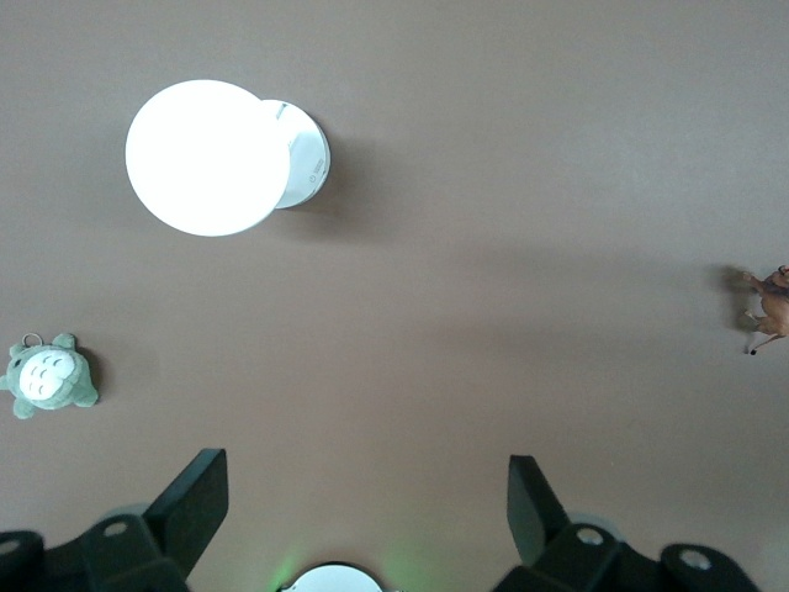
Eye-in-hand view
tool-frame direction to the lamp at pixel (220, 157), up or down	up
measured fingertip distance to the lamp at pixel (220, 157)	11 in
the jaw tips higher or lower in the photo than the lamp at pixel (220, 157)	lower
